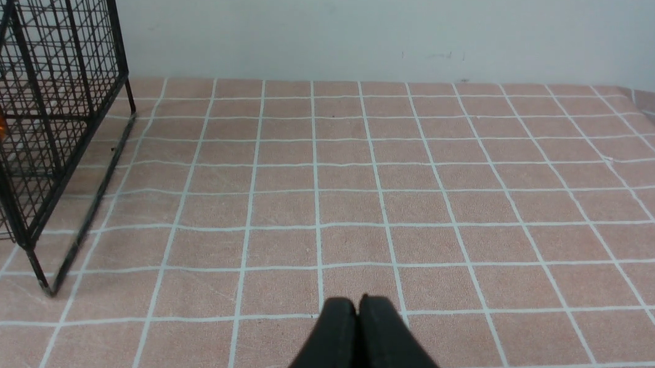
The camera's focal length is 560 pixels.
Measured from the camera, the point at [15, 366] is 31 centimeters away.
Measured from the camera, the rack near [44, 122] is 36 centimeters away.
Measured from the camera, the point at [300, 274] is 37 centimeters away.
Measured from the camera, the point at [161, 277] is 36 centimeters away.
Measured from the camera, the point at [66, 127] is 42 centimeters away.
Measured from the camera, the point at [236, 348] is 32 centimeters away.
